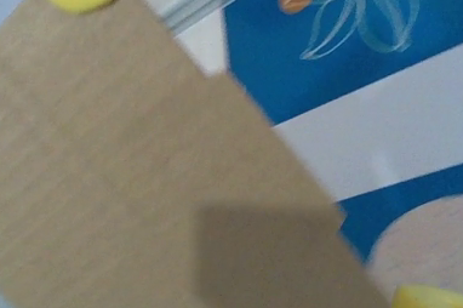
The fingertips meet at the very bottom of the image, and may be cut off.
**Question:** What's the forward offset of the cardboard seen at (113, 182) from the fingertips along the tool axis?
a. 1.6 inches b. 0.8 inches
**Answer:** a

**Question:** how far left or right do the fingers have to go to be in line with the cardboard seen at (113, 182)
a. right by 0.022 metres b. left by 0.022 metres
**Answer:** b

